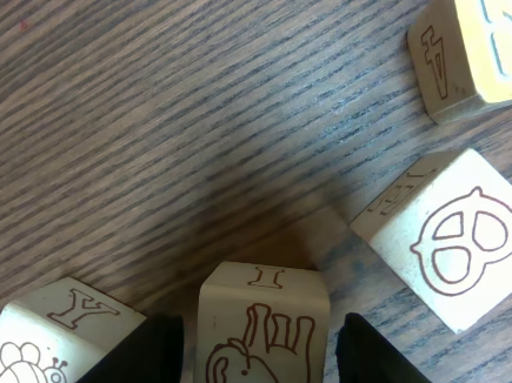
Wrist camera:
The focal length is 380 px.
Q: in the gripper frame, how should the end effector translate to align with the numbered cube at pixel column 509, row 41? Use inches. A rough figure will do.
right: 2 / up: 3
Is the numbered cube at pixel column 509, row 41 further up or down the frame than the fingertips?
up
